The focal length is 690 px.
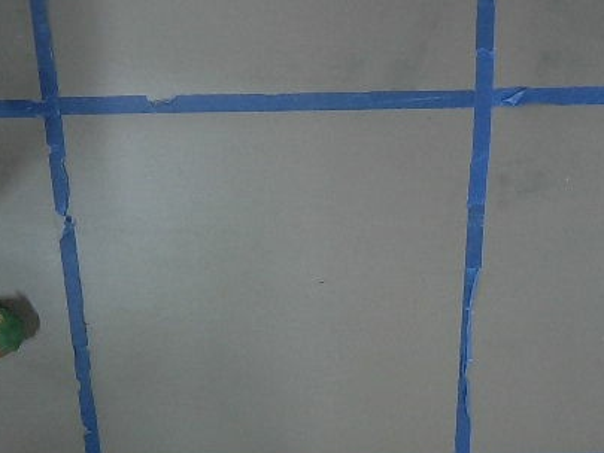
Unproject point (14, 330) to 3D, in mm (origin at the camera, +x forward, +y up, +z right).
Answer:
(414, -61, -170)

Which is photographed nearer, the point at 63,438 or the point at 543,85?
the point at 543,85

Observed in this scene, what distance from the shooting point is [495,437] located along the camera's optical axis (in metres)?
0.443

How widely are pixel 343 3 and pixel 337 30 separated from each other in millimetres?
14

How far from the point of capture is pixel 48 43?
1.267 feet

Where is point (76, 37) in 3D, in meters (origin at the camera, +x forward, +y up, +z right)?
(0.385, 0.102, -0.122)

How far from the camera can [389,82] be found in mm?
387

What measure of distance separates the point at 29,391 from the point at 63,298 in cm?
6.9

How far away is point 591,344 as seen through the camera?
0.425 m

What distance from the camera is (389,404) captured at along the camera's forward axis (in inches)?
17.27

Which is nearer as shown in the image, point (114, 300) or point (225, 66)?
point (225, 66)

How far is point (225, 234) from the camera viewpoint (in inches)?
16.20

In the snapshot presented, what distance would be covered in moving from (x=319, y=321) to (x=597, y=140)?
0.634ft

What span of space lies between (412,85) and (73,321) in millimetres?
247

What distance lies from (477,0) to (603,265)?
0.173 metres

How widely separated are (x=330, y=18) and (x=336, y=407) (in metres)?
0.237

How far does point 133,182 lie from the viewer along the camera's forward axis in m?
0.405

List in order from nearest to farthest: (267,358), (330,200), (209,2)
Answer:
(209,2) < (330,200) < (267,358)

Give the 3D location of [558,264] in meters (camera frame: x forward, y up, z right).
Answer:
(0.412, -0.023, 0.154)

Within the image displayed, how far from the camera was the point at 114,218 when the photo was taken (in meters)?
0.411

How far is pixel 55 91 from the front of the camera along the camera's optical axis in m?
0.393

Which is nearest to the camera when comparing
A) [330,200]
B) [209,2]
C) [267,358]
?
[209,2]

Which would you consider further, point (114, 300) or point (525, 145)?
point (114, 300)
